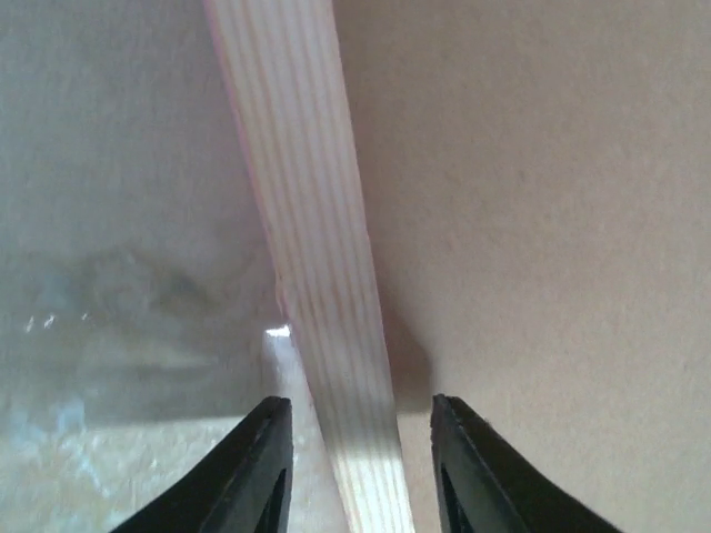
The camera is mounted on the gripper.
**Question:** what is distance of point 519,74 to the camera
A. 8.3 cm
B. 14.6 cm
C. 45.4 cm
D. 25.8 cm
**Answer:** A

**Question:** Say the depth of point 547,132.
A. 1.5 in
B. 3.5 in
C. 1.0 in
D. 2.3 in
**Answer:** B

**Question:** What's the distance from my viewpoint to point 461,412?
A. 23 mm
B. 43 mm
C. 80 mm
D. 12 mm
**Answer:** C

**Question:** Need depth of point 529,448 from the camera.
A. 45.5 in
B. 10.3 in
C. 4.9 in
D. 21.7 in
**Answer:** C

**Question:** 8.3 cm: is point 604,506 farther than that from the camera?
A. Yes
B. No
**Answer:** A

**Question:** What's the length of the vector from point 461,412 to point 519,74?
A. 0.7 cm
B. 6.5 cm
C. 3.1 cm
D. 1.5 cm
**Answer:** B

